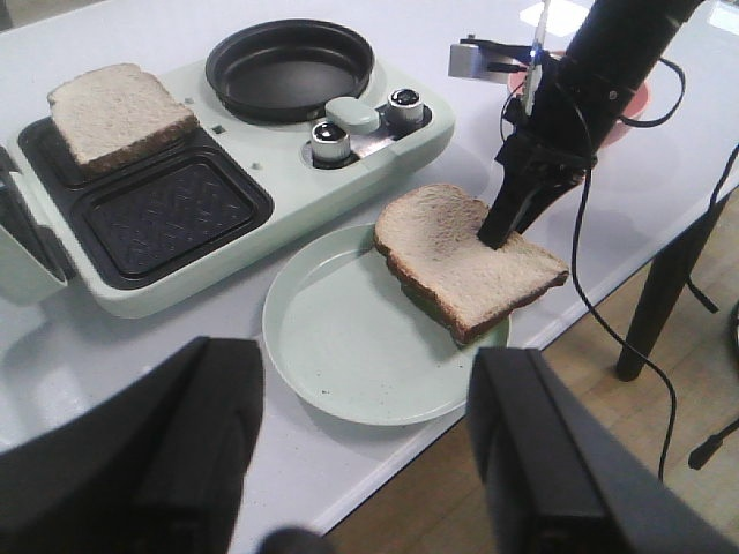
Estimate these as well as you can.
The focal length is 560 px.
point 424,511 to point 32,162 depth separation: 57.7 centimetres
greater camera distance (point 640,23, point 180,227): point 180,227
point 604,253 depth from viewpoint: 48.9 centimetres
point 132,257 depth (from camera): 42.1 centimetres
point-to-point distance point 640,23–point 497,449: 33.8 centimetres
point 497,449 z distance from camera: 9.2 centimetres
